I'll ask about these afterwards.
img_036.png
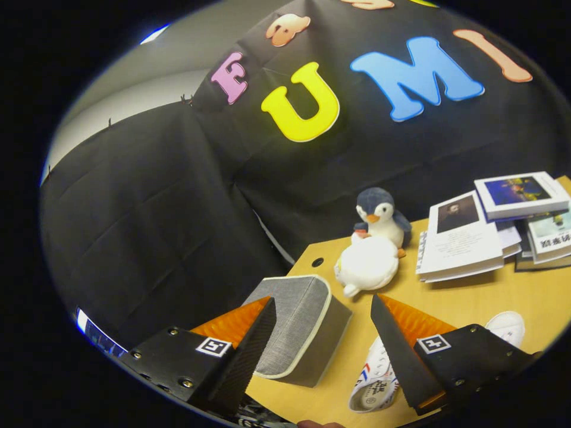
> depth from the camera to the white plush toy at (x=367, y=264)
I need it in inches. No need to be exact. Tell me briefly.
Looks like 16 inches.
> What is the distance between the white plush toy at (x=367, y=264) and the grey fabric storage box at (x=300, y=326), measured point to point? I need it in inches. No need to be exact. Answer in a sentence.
That's roughly 9 inches.
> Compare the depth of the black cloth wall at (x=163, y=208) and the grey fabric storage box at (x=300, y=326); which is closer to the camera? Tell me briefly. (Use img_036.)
Should be the grey fabric storage box.
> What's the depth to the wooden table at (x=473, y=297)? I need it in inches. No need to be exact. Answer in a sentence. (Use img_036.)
The camera is 8 inches from the wooden table at (x=473, y=297).
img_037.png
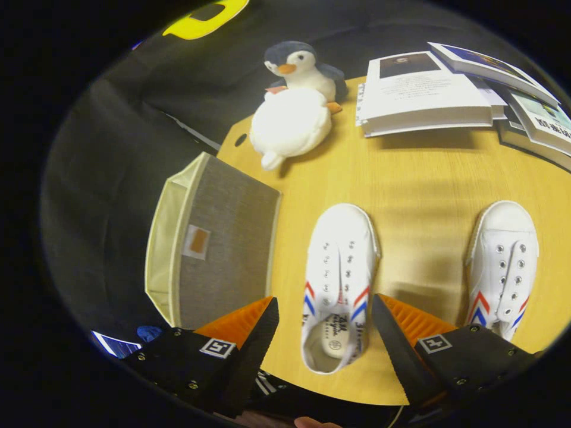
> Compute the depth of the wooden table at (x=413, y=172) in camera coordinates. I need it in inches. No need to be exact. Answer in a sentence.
The wooden table at (x=413, y=172) sits about 8 inches away.
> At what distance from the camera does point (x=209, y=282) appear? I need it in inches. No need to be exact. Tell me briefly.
9 inches or so.
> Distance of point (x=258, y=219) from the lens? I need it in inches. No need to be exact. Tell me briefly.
About 12 inches.
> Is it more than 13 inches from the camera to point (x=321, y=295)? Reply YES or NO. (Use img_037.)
NO
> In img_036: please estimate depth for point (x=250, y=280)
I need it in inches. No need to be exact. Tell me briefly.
About 42 inches.
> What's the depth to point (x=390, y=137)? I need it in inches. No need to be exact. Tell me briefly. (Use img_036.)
Roughly 20 inches.
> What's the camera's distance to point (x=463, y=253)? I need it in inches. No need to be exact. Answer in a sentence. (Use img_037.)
The depth is 6 inches.
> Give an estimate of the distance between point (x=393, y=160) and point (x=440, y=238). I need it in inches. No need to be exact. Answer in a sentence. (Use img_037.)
It's about 6 inches.
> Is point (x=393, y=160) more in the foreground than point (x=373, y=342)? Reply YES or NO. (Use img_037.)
NO
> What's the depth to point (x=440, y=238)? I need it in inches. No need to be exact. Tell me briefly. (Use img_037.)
Around 7 inches.
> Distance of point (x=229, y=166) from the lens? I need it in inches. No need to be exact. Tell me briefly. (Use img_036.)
Roughly 46 inches.
